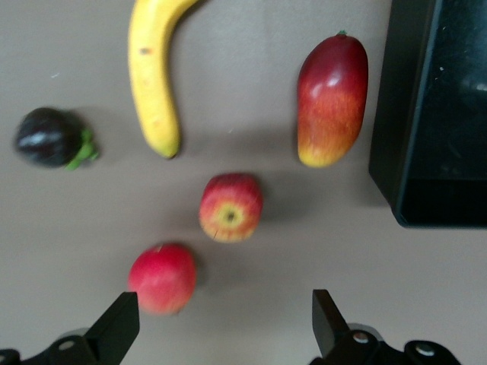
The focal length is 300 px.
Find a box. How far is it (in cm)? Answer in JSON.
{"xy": [442, 114], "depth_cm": 30.4}
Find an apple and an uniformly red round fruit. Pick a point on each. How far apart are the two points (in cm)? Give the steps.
Apple: at (230, 207), depth ≈ 29.2 cm
Uniformly red round fruit: at (162, 277), depth ≈ 32.3 cm
Offset in the image plane ≈ 11.1 cm
Depth offset = 32.3 - 29.2 = 3.1 cm
Straight-line distance = √(offset in the image plane² + depth offset²) = √(11.1² + 3.1²) = 11.5 cm
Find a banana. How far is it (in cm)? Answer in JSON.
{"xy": [151, 84], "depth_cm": 27.6}
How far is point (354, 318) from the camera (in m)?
0.40
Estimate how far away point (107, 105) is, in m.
0.32
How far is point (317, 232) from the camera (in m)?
0.36
